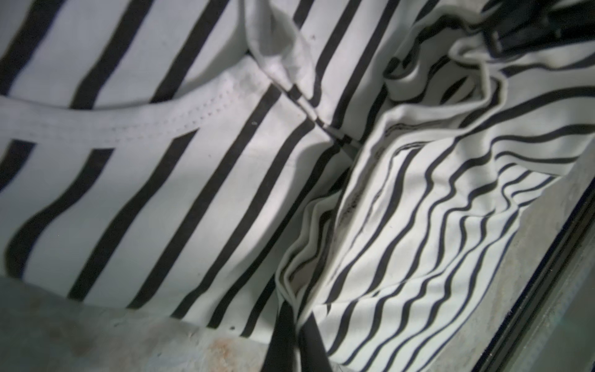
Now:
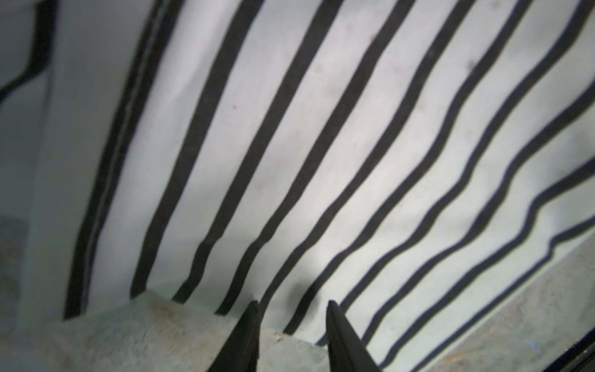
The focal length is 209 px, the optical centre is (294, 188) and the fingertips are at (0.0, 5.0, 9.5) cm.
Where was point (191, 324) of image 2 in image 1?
[241, 361]
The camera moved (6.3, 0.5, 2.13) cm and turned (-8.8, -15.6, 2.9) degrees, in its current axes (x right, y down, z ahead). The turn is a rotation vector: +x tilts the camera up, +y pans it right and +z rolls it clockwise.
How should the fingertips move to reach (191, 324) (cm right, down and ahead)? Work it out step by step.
Match in image 1: (241, 361)
Lens distortion: small
Without the rotation = (241, 361) rotated by (8.8, 15.6, -2.9) degrees = (308, 310)
Parallax in x = 308 - 191 = 117 px
Pixels from centre = 308 - 294 = 14 px
Depth = (focal length · move right - pixels from centre · move ahead) / parallax = (209 · 6.3 - 14 · 2.13) / 117 = (1316.7 - 29.82) / 117 = 1286.88 / 117 = 11.0 cm
Right of the camera ≈ -5.5 cm
Down from the camera ≈ 6.7 cm
Offset = (right, down, depth) - fingertips = (-5.5, 6.7, 11.0) - (0.0, 5.0, 9.5) = (-5.5, 1.7, 1.5) cm
If I closed now, would that point be between the fingertips? no
